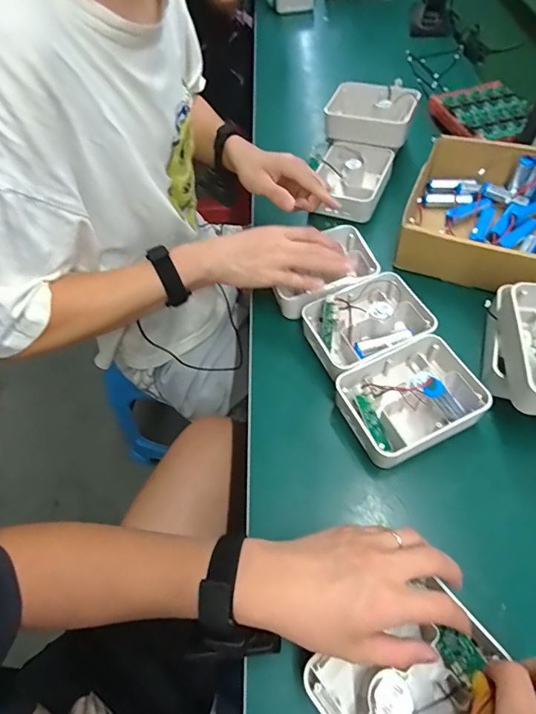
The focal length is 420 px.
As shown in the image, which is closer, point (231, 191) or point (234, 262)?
point (234, 262)

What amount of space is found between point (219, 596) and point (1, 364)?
1.254 metres

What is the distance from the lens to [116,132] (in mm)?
415

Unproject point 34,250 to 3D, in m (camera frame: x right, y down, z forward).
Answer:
(-0.227, -0.103, 0.406)

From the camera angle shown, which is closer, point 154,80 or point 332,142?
point 154,80

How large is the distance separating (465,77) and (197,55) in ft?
1.798

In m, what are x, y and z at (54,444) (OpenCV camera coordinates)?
(-0.636, 0.260, 1.246)

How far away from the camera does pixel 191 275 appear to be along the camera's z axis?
49.3 centimetres

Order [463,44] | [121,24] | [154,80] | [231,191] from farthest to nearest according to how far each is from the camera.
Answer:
[463,44], [231,191], [154,80], [121,24]

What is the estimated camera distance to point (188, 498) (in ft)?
1.863

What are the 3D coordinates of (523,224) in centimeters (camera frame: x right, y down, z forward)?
(34.2, -17.8, 56.2)

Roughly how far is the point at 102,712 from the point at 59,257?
0.435 m

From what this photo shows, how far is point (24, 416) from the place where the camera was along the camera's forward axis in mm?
1272

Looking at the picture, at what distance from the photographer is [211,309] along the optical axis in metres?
0.735

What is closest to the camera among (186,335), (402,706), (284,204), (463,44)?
(402,706)

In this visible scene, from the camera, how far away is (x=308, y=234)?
1.671 feet

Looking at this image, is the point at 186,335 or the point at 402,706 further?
the point at 186,335

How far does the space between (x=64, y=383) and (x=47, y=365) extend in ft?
0.244

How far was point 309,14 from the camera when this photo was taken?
3.425 feet

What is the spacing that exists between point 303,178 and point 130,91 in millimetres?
215

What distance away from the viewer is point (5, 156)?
346mm

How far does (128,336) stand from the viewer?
693 millimetres
